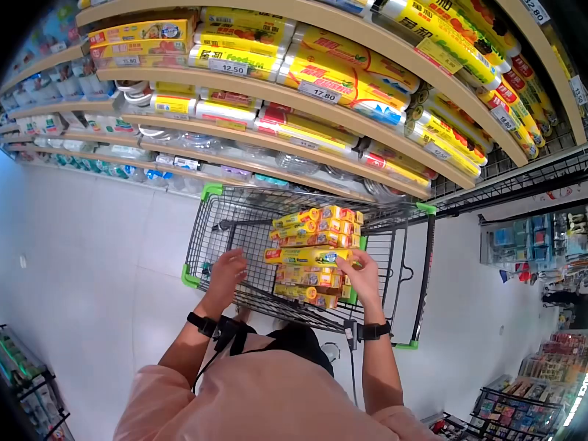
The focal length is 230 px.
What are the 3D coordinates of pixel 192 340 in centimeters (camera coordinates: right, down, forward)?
(-20.5, 23.0, 37.1)

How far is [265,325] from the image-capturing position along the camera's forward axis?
1.398 m

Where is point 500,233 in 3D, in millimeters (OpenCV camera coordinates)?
(2155, 103, 1647)

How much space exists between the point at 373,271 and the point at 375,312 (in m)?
0.094

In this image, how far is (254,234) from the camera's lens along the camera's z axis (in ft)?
3.429

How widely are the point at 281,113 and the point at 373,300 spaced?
1.810 ft

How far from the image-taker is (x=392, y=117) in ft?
1.484

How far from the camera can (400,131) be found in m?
0.511

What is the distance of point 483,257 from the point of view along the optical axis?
73.37 inches

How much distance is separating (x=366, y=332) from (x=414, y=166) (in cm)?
59.0

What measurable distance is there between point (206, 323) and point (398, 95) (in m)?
0.653

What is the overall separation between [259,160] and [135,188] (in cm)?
104.2

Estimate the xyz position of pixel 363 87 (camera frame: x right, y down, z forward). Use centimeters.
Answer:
(14.9, -30.2, 43.1)

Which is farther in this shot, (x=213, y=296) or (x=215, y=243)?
(x=215, y=243)

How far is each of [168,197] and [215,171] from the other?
78.9 cm

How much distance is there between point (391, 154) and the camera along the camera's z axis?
0.687 metres

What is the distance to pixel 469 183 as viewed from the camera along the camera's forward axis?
58.8 centimetres

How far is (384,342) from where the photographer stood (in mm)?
399

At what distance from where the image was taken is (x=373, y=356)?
38.9cm

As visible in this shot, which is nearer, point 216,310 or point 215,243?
point 216,310
